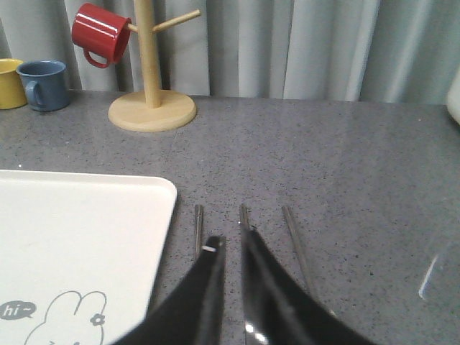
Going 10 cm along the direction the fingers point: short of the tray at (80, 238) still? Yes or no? Yes.
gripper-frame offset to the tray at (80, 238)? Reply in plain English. It's 15.8 cm left, 13.0 cm down and 22.0 cm forward in the gripper's frame.
